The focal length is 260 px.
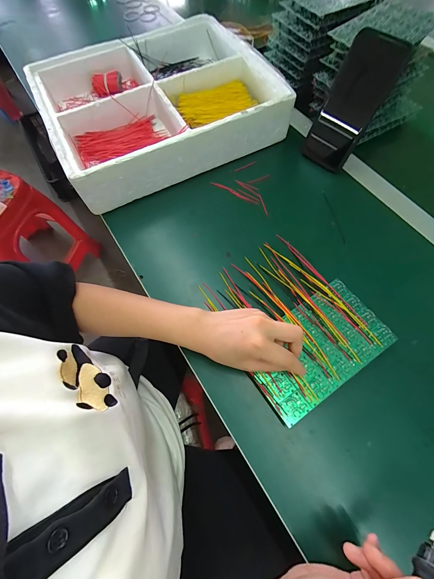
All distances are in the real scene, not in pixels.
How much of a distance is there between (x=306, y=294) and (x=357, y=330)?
0.250ft

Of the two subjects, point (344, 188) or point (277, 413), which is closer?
point (277, 413)

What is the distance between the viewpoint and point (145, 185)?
0.418 m

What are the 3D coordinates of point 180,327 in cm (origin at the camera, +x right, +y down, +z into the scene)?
(-4.3, 4.5, 31.0)

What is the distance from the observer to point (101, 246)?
4.371ft

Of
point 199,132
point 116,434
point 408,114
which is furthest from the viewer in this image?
point 408,114

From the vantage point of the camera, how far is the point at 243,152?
46.3 cm

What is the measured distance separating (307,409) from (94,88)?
2.218ft

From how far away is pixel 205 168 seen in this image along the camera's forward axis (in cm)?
45.4

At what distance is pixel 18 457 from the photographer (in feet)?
0.524

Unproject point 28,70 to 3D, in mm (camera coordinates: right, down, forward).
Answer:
(-349, -406, 482)

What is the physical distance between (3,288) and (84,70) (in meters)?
0.509

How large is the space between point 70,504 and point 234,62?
64.3 centimetres

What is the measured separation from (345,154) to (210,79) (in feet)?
0.927

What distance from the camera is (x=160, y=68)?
553mm

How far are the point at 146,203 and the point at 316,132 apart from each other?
1.041 ft

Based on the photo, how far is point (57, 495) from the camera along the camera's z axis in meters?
0.166

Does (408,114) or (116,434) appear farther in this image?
(408,114)

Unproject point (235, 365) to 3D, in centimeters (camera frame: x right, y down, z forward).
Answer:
(2.1, 8.5, 29.3)

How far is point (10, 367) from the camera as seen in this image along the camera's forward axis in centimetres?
18.7

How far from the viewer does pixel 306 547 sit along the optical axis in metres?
0.257

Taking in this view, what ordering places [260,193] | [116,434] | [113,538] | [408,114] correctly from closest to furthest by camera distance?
[113,538] → [116,434] → [260,193] → [408,114]

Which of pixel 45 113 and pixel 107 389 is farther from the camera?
pixel 45 113
